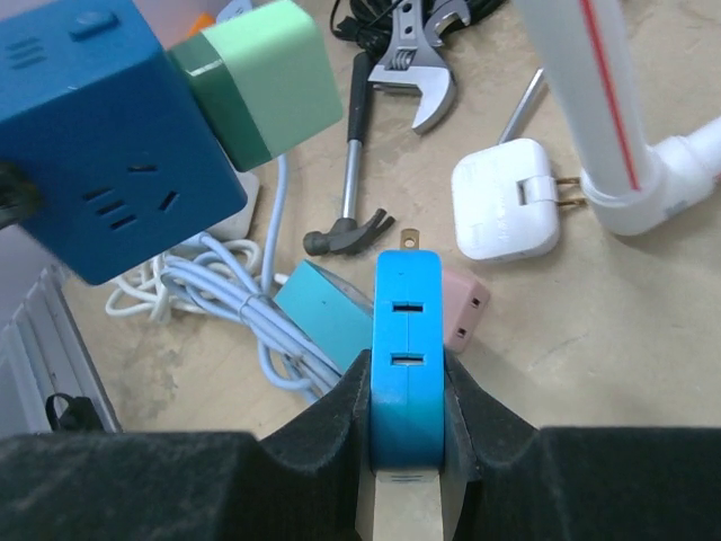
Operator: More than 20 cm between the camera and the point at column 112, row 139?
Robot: No.
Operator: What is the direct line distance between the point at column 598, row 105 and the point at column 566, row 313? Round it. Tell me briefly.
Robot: roughly 13 cm
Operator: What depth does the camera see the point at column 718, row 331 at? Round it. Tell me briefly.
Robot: That's 20 cm.
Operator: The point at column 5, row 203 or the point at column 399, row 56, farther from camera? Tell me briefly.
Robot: That's the point at column 399, row 56.
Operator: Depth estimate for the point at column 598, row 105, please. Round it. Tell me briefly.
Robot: That's 15 cm.
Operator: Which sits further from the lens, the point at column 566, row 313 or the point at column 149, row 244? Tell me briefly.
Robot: The farther one is the point at column 566, row 313.
